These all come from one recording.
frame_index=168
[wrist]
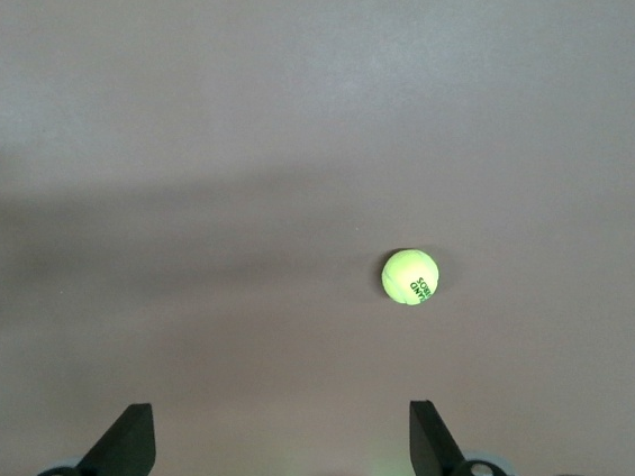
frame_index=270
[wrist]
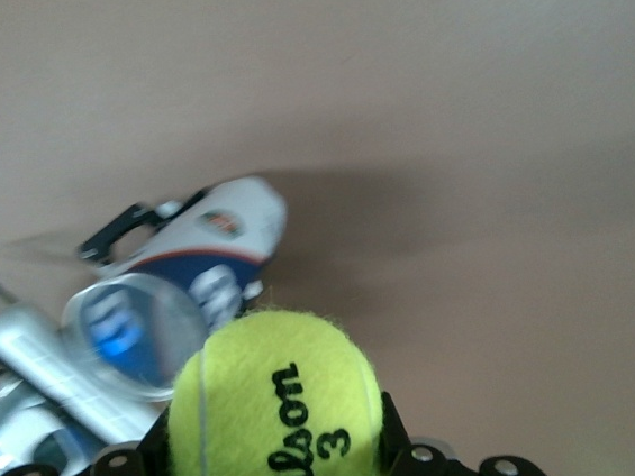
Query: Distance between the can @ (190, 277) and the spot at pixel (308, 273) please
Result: 19.5 centimeters
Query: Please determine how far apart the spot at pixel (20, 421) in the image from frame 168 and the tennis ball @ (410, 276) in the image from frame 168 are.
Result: 62.7 centimeters
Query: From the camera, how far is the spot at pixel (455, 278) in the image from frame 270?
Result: 39.6 centimeters
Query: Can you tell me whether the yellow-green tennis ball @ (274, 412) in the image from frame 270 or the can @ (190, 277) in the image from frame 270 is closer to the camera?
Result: the yellow-green tennis ball
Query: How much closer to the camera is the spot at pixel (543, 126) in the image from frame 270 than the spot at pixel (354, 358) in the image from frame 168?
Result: 27.4 centimeters
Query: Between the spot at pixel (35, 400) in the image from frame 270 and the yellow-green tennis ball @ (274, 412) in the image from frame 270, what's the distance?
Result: 23.0 centimeters
